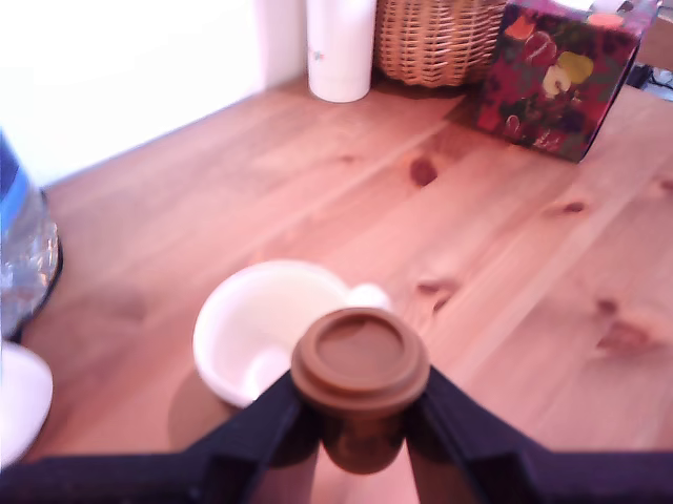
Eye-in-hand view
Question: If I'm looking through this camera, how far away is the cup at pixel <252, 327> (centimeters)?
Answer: 27.9cm from the camera.

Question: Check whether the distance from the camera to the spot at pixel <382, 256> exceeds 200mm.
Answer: yes

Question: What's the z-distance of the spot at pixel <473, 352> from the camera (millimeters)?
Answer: Maybe 316mm.

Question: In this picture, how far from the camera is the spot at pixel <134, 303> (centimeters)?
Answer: About 33.6cm.

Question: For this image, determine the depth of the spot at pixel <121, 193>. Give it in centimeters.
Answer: It's roughly 41.1cm from the lens.

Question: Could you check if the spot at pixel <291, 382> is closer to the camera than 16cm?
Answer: yes

